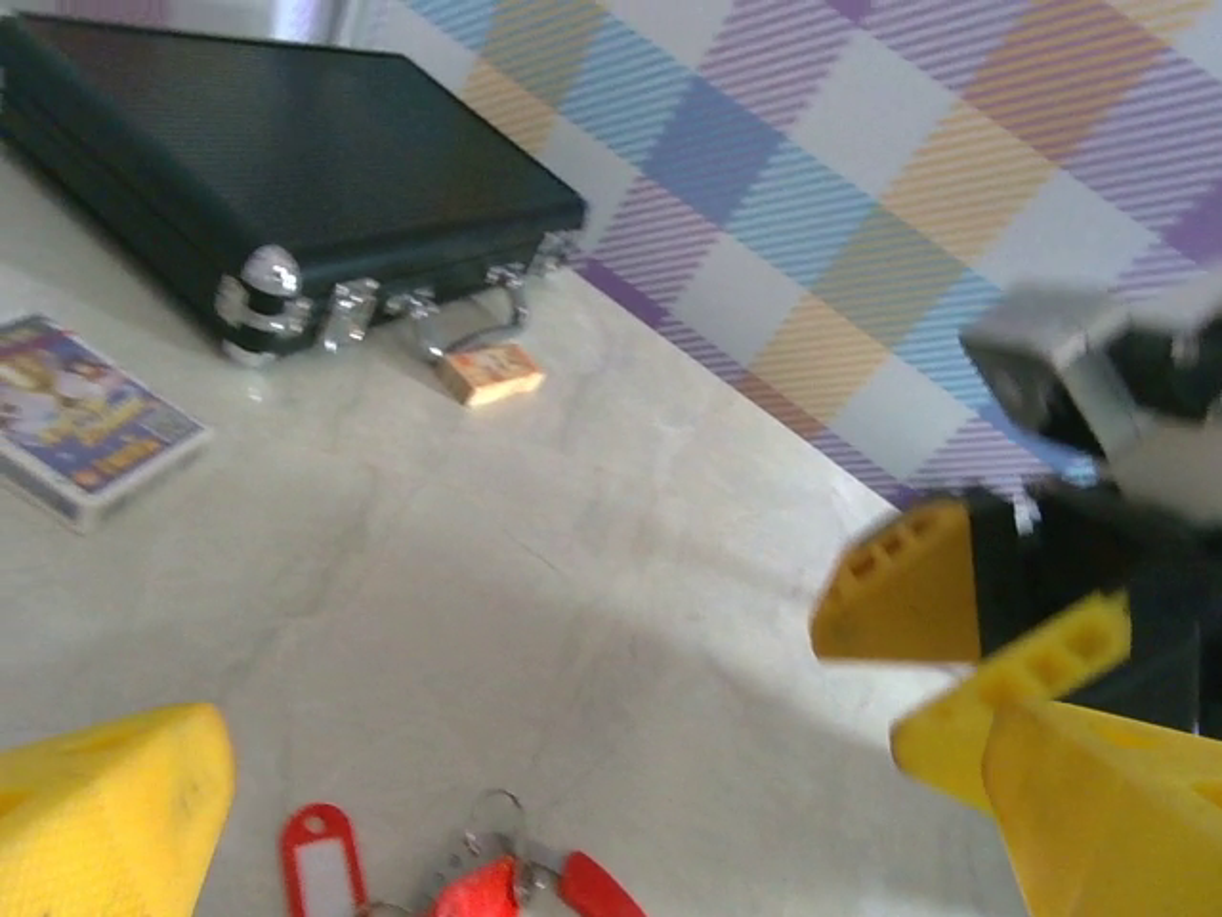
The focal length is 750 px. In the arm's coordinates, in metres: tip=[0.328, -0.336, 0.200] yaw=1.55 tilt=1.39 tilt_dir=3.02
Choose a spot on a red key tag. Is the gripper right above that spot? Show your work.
Red key tag: at (325, 883)
Going straight down, the gripper lands: below the picture
Offset right in the picture: about -0.003 m
Offset up in the picture: about 0.050 m
Picture right, in the arm's axes = (cos(yaw), sin(yaw)) = (cos(1.55), sin(1.55)) = (0.021, 1.000)
Picture up, in the arm's axes = (-sin(yaw), cos(yaw)) = (-1.000, 0.021)
Move = offset right * picture right + offset up * picture up = -0.003 * (0.021, 1.000) + 0.050 * (-1.000, 0.021) = (-0.050, -0.002) m
New position = tip + move = (0.328, -0.336) + (-0.050, -0.002) = (0.278, -0.338) m
Length of the move = sqrt((-0.050)^2 + (-0.002)^2) = 0.050 m
Lined up (within 0.02 m)? 0.050 >= 0.02, so no
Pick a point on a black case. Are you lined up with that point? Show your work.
Black case: at (316, 195)
Going straight down, the gripper lands: below the picture
Offset right in the picture: about -0.107 m
Offset up in the picture: about 0.321 m
Picture right, in the arm's axes = (cos(yaw), sin(yaw)) = (cos(1.55), sin(1.55)) = (0.021, 1.000)
Picture up, in the arm's axes = (-sin(yaw), cos(yaw)) = (-1.000, 0.021)
Move = offset right * picture right + offset up * picture up = -0.107 * (0.021, 1.000) + 0.321 * (-1.000, 0.021) = (-0.323, -0.100) m
New position = tip + move = (0.328, -0.336) + (-0.323, -0.100) = (0.005, -0.436) m
Length of the move = sqrt((-0.323)^2 + (-0.100)^2) = 0.338 m
Lined up (within 0.02 m)? 0.338 >= 0.02, so no
